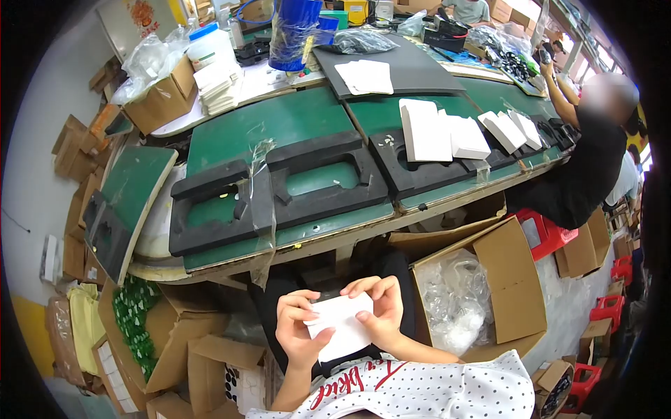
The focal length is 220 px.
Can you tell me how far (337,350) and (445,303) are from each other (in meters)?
0.791

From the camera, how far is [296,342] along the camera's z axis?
8.78 inches

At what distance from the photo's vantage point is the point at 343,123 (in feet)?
1.445

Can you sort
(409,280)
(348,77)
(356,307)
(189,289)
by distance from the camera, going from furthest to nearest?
1. (189,289)
2. (409,280)
3. (348,77)
4. (356,307)

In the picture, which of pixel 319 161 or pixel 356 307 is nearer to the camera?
pixel 356 307

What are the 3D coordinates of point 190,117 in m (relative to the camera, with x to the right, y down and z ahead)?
(-0.421, -0.303, 0.489)

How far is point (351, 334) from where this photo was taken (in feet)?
0.835

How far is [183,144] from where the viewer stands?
52.2 centimetres

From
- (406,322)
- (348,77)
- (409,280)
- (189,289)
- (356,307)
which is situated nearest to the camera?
(356,307)

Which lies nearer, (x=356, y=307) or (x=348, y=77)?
(x=356, y=307)

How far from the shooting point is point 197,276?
41.7 centimetres

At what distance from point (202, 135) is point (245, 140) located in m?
0.153

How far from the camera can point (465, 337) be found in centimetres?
69.0

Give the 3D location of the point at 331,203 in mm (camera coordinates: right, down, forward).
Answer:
(2, -22, 330)

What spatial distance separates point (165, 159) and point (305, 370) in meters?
0.574

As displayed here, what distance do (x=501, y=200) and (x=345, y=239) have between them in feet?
3.496

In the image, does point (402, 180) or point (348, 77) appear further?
point (348, 77)

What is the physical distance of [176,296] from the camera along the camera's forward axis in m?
0.665

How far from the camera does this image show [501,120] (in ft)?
1.221

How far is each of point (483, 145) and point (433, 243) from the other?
1.323 feet

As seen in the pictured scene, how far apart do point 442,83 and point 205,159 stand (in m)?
0.656

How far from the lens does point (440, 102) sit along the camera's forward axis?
46.5 cm

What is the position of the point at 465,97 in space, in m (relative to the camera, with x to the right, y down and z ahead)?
(0.414, -0.372, 0.480)
